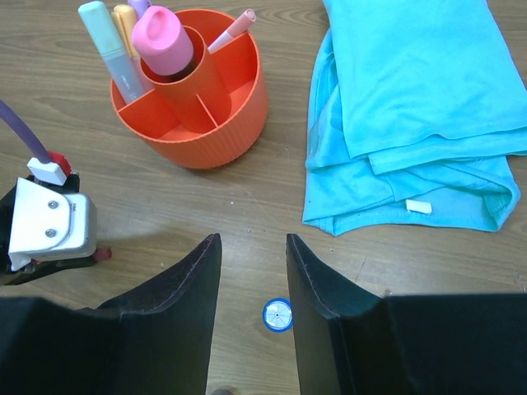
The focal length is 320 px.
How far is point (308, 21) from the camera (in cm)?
41.7
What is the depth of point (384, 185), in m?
0.34
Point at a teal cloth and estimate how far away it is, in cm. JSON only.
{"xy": [417, 111], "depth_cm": 34.7}
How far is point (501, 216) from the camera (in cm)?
29.7
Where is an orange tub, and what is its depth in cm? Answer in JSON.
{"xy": [202, 119], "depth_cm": 33.6}
